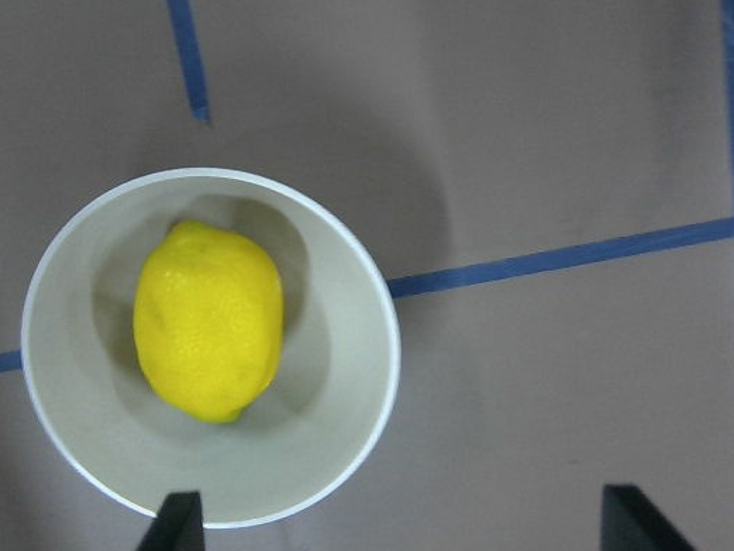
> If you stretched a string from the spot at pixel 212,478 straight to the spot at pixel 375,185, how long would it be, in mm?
They're about 155 mm apart.
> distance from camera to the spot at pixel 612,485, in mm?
Approximately 349 mm.
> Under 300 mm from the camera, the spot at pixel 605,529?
Yes
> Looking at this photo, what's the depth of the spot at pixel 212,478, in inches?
That's 12 in.
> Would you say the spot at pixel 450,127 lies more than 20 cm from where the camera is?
Yes
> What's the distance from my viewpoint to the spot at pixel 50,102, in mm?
Close to 304 mm.
